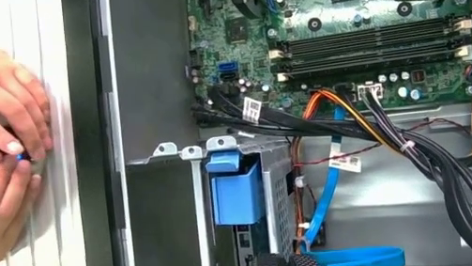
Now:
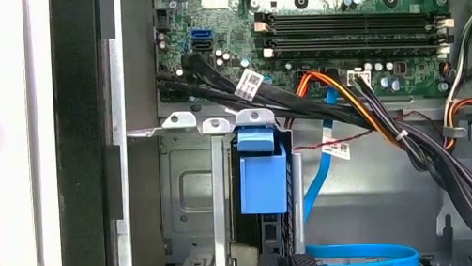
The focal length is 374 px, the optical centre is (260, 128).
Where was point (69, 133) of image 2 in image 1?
[84, 165]
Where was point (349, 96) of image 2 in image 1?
[352, 111]
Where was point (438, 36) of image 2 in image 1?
[455, 39]
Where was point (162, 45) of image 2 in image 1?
[195, 80]
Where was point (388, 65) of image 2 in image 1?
[404, 75]
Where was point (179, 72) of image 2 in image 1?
[210, 102]
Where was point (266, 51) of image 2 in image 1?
[279, 75]
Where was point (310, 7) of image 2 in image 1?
[323, 29]
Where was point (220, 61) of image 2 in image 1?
[243, 88]
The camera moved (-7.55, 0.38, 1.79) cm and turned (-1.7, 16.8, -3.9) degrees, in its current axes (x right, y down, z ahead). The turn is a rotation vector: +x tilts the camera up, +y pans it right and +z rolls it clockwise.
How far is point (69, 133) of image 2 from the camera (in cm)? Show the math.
In image 1: (84, 165)
Lens distortion: small
Corrected for the turn = (84, 165) rotated by (1.7, -16.8, 3.9) degrees = (-78, 142)
Parallax in x = -78 - 69 = -147 px
Pixels from centre = -78 - 260 = -338 px
Depth = (focal length * move right - pixels from centre * move ahead) / parallax = (374 * (-7.55) - (-338) * 1.79) / (-147) = (-2823.7 - (-605.02)) / (-147) = -2218.68 / (-147) = 15.1 cm
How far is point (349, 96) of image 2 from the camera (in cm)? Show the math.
In image 1: (352, 111)
Lens distortion: small
Corrected for the turn = (352, 111) rotated by (1.7, -16.8, 3.9) degrees = (242, 103)
Parallax in x = 242 - 349 = -107 px
Pixels from centre = 242 - 260 = -18 px
Depth = (focal length * move right - pixels from centre * move ahead) / parallax = (374 * (-7.55) - (-18) * 1.79) / (-107) = (-2823.7 - (-32.22)) / (-107) = -2791.48 / (-107) = 26.1 cm
